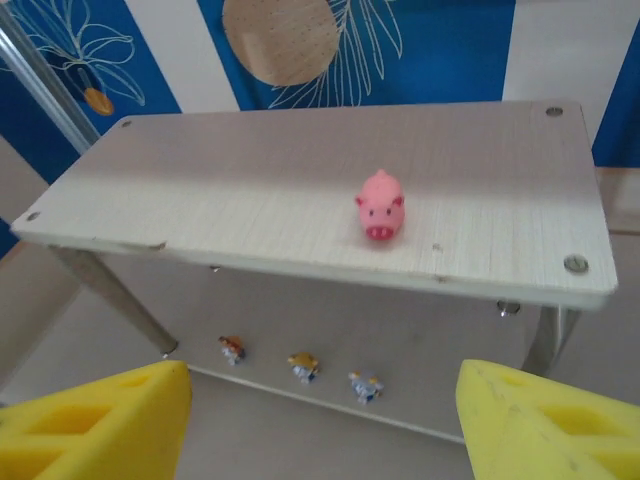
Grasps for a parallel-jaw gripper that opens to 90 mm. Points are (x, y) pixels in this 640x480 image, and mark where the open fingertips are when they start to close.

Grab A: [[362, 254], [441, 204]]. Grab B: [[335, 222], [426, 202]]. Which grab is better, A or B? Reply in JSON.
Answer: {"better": "B", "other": "slips"}

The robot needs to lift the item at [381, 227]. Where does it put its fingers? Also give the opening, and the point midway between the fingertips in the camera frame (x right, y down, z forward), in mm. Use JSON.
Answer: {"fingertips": [[343, 216], [418, 206]], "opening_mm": 53, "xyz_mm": [44, -20, 277]}

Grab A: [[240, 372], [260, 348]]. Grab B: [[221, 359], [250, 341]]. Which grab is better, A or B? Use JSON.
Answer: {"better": "B", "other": "misses"}

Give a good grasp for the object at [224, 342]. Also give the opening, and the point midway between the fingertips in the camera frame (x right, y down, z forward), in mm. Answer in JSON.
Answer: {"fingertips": [[221, 357], [251, 346]], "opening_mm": 44, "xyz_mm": [-112, 154, 542]}

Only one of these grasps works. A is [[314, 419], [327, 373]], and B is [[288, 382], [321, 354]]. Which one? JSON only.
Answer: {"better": "B", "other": "finger_hits_object"}

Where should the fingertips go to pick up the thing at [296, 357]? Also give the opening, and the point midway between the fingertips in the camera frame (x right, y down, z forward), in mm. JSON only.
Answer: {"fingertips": [[290, 380], [324, 359]], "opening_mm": 51, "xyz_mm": [-13, 169, 509]}

